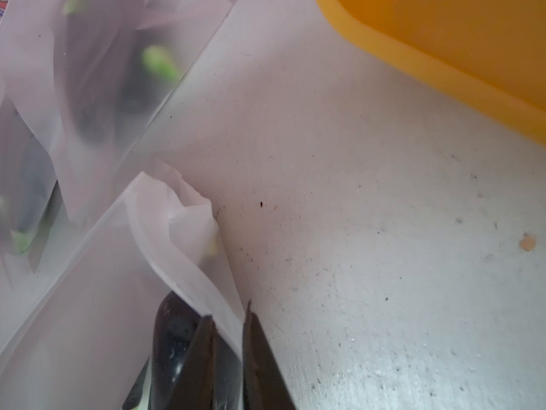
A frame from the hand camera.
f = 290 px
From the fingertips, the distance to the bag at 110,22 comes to 26.8 centimetres.
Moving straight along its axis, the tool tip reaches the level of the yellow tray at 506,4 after 9.9 centimetres.
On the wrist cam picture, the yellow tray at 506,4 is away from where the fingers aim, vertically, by 9.1 centimetres up.
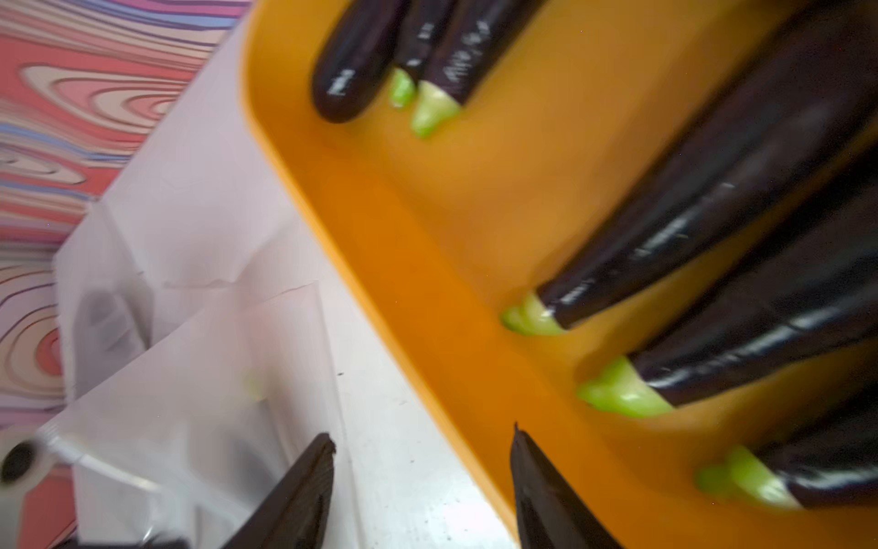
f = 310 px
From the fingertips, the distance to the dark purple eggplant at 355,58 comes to 21.2 centimetres.
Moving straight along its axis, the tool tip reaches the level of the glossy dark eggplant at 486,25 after 13.1 centimetres.
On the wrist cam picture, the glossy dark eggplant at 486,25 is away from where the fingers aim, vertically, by 12.4 centimetres up.
